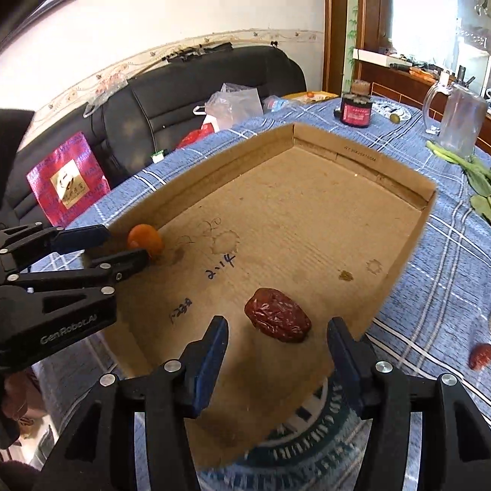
To slide the orange at [144, 236] away from the centre of the photo, which side of it should you push on, left or right?
right
Along the camera's left-right direction, which way would the orange at [144, 236] have to move to get farther from the wrinkled red date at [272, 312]: left or right?
left
